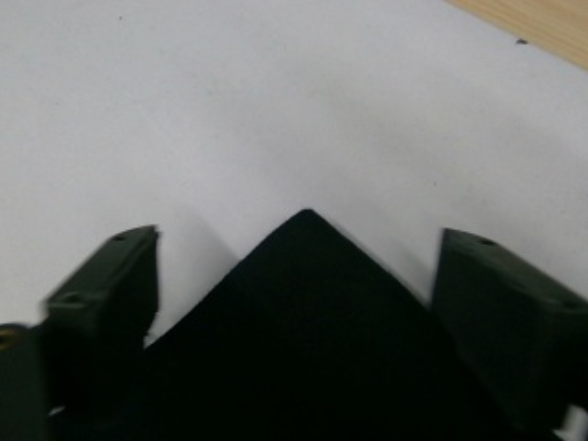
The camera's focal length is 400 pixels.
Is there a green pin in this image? no
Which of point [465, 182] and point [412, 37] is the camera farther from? Point [412, 37] is the farther one.
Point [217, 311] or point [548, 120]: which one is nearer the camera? Point [217, 311], it seems.
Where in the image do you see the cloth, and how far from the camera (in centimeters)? [309, 322], 10.4 cm
